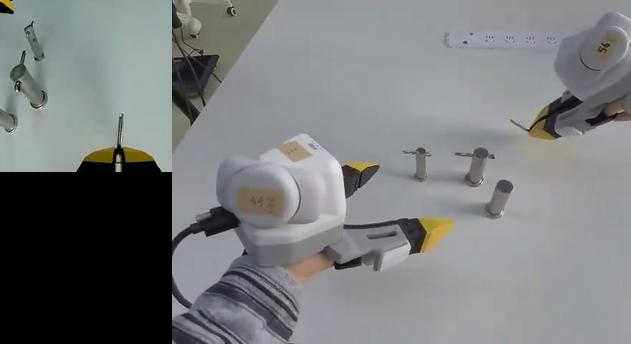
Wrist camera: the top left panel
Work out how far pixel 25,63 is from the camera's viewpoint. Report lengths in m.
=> 0.212
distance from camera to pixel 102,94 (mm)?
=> 175
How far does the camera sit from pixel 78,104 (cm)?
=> 16.9
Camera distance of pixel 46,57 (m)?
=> 0.216
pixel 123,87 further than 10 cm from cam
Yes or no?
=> Yes
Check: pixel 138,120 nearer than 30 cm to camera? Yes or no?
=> Yes
